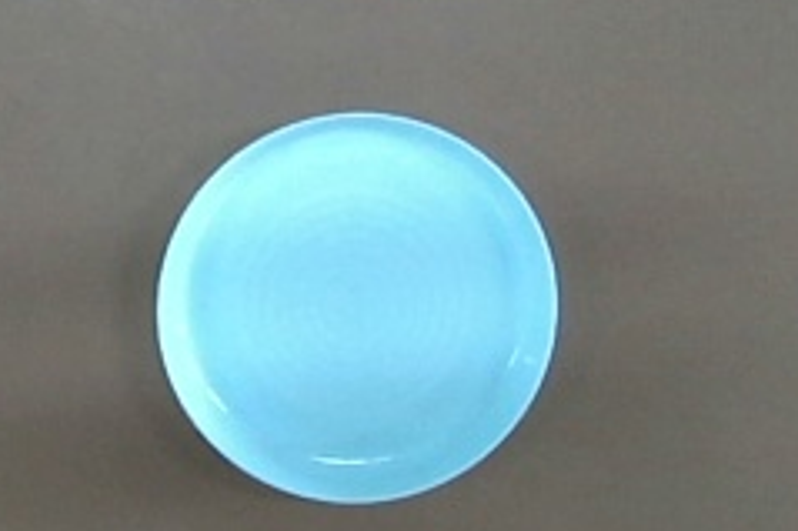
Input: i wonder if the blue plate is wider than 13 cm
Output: yes
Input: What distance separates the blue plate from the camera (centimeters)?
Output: 61.1 cm
